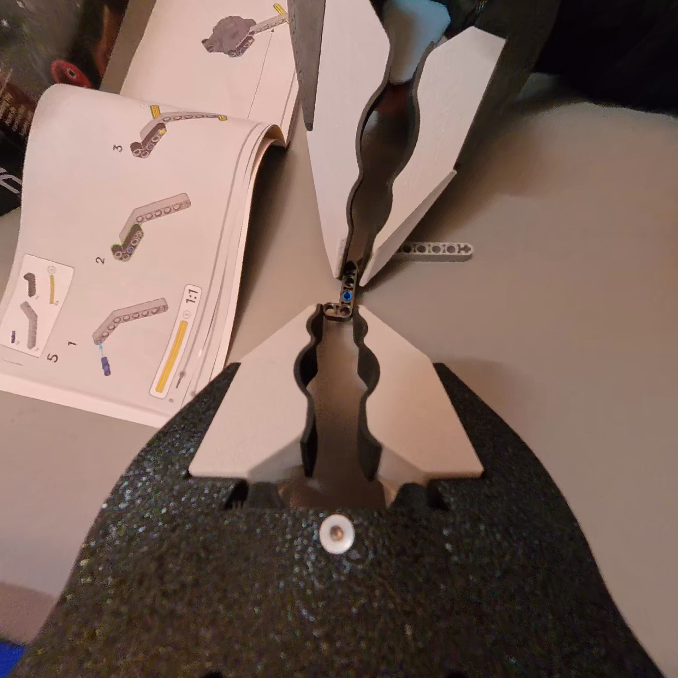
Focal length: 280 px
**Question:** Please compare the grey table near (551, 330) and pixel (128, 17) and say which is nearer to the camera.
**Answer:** The grey table near (551, 330)

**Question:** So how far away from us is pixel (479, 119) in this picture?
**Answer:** ~11.0 centimetres

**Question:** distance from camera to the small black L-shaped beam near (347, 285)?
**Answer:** ~15.7 centimetres

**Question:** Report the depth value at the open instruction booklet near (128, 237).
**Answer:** ~15.8 centimetres

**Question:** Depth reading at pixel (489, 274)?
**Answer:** ~16.0 centimetres

